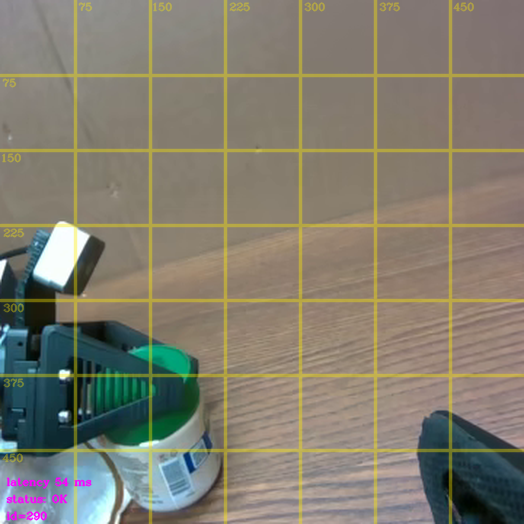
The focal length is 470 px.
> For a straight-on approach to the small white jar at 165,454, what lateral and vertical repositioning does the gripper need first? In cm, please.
1.8 cm to the left, 14.6 cm down
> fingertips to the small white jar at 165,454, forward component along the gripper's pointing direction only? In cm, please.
13.1 cm
